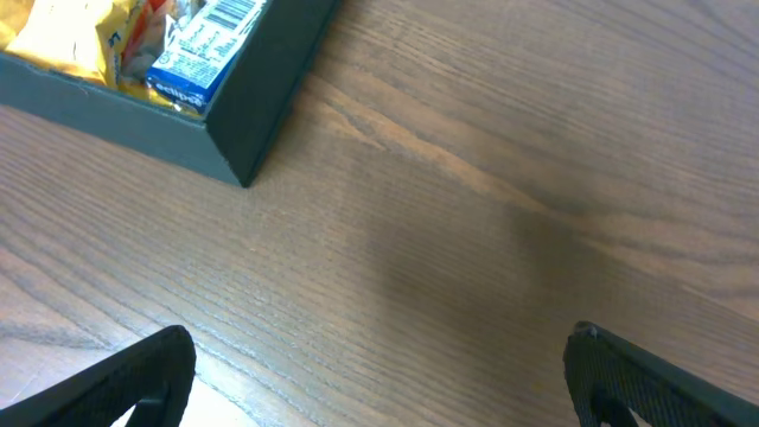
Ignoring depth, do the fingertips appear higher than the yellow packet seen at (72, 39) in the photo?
No.
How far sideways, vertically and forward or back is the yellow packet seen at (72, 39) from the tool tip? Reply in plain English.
For the tool tip to get to the yellow packet seen at (72, 39), move it 14.7 centimeters left, 7.0 centimeters up and 12.8 centimeters forward.
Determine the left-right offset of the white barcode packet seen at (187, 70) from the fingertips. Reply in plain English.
The left/right displacement of the white barcode packet seen at (187, 70) relative to the tool tip is 9.4 centimeters left.
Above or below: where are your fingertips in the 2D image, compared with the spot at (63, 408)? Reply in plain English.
The fingertips appear above the spot at (63, 408) in the 2D image.
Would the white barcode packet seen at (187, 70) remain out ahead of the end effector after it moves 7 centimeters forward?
Yes
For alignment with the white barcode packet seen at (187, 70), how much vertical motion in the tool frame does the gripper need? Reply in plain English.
The vertical component of the white barcode packet seen at (187, 70)'s offset from the gripper axis, in the wrist image, is 5.6 centimeters up.
